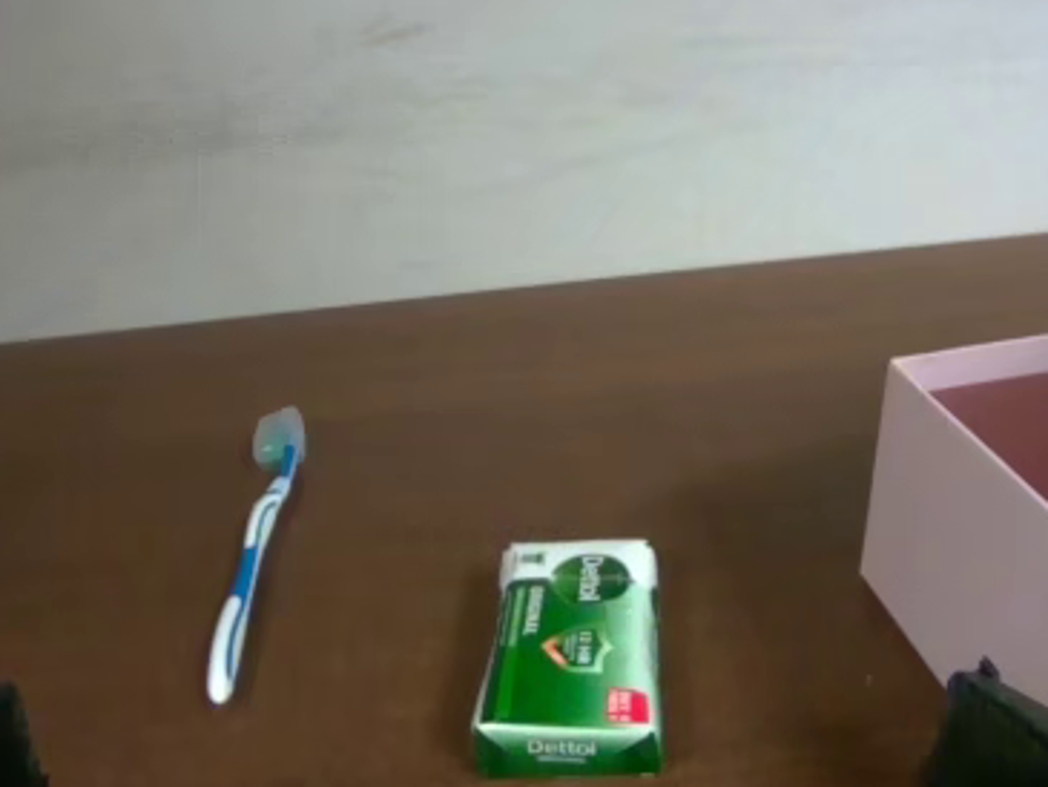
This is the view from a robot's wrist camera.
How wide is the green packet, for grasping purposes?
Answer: ~5.3 cm
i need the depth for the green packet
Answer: ~28.1 cm
